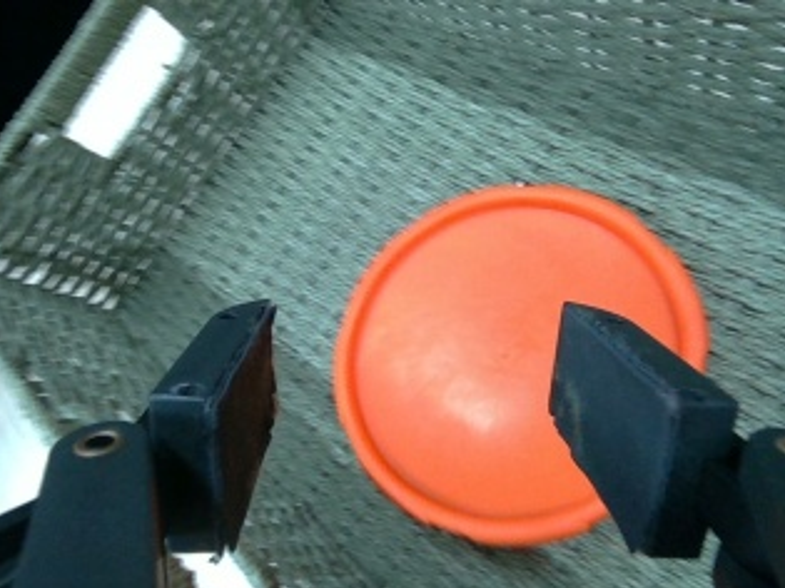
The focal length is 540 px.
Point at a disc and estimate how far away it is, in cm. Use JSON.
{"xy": [517, 362], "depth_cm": 22.2}
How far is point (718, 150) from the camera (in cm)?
22.3
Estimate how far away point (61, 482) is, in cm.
6.1
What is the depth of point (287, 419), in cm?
27.9
